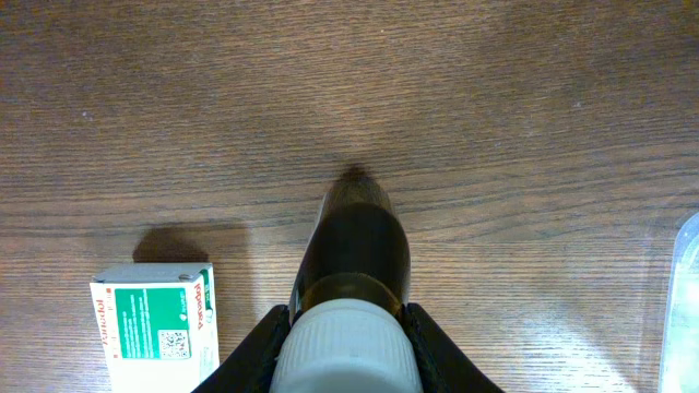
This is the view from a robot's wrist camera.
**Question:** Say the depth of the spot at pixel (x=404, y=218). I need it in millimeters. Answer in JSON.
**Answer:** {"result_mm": 170}

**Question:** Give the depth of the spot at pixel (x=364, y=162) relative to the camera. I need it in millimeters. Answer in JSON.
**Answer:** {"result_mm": 167}

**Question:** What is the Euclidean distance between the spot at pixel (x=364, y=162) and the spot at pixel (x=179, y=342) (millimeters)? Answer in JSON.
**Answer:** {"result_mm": 118}

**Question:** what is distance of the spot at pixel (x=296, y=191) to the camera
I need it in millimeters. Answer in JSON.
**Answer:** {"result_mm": 173}

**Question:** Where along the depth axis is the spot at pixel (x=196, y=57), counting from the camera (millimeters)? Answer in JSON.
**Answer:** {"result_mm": 166}

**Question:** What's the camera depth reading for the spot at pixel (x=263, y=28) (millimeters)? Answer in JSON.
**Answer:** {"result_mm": 160}

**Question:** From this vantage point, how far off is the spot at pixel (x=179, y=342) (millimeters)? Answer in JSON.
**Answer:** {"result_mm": 160}

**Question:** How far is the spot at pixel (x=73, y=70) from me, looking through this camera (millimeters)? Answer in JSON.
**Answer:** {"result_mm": 173}

